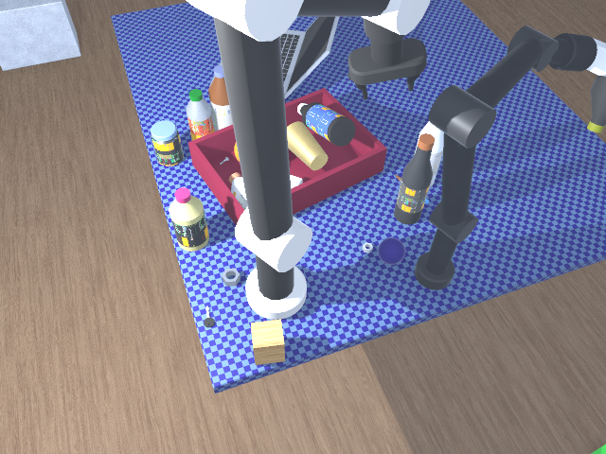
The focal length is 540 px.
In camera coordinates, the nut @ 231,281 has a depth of 1.090 metres.
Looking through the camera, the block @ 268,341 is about 0.950 metres away.
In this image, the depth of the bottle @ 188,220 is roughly 1.073 metres.
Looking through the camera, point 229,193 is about 1.157 metres away.
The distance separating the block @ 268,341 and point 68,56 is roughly 2.337 metres.
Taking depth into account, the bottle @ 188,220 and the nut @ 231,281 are 0.148 metres apart.
